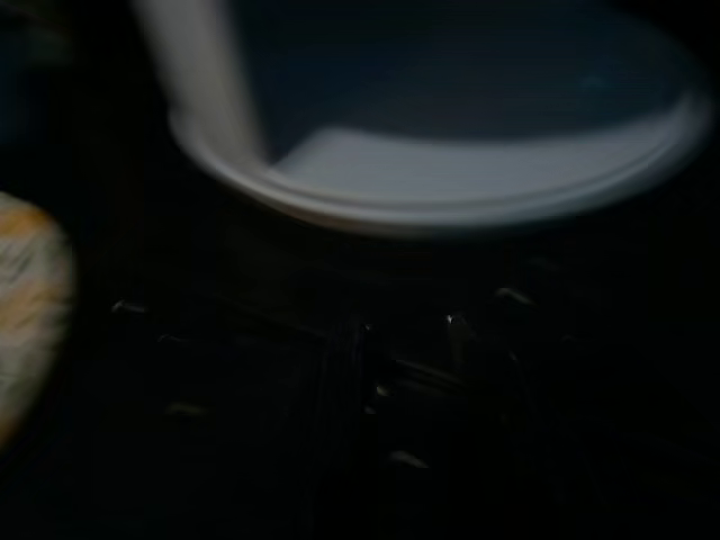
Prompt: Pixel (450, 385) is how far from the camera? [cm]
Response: Maybe 11.2 cm.

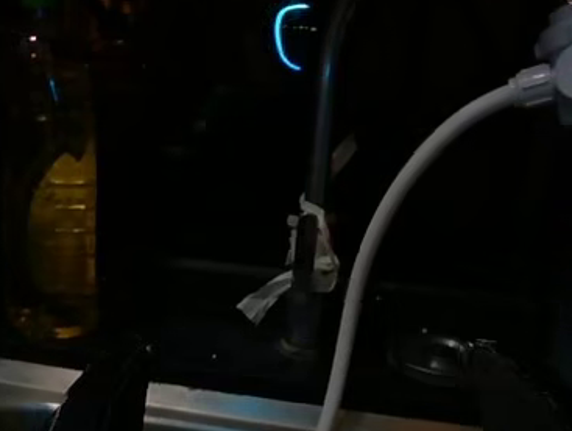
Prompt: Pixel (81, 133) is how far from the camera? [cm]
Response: Maybe 45.9 cm.

